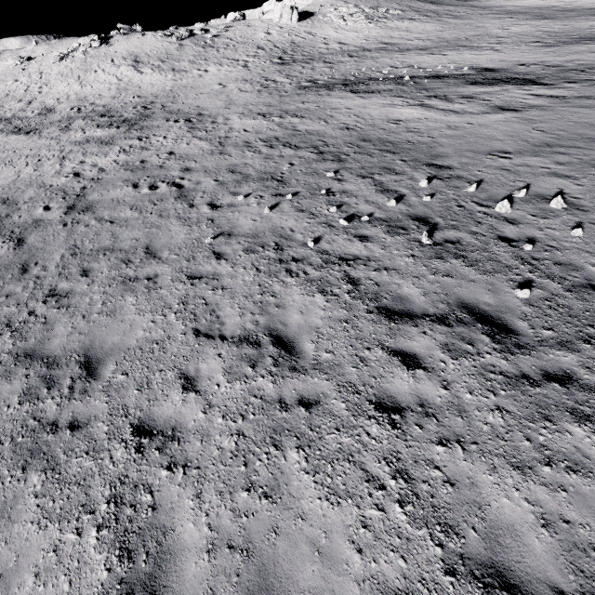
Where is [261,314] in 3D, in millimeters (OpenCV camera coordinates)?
(-810, 389, 6734)

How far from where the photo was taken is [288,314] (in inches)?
261

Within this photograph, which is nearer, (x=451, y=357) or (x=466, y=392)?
(x=466, y=392)

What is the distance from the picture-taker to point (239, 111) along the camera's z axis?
21656 mm

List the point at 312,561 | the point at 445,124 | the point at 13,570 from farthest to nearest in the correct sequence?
the point at 445,124, the point at 13,570, the point at 312,561

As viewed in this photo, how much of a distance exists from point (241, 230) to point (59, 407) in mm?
6410

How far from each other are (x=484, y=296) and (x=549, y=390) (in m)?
2.21

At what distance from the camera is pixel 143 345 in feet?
21.3

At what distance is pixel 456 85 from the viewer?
2053 centimetres

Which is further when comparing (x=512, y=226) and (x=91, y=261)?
(x=91, y=261)

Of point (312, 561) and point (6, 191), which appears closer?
point (312, 561)

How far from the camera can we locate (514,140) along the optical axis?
40.8ft

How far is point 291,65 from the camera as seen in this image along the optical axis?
33469mm

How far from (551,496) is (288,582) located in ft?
11.3

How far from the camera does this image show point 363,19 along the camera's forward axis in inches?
1738

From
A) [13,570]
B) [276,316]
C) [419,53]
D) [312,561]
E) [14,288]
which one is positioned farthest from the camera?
[419,53]

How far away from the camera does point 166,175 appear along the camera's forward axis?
45.8 ft

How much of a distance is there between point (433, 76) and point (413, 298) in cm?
2585

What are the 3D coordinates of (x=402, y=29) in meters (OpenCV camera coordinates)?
(14.79, -37.92, 42.06)

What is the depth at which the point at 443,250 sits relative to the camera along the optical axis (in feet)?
25.1

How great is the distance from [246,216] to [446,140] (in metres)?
9.89

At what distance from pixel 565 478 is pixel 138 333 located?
783 cm

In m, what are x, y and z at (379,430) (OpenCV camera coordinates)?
(1.27, 2.06, 4.60)
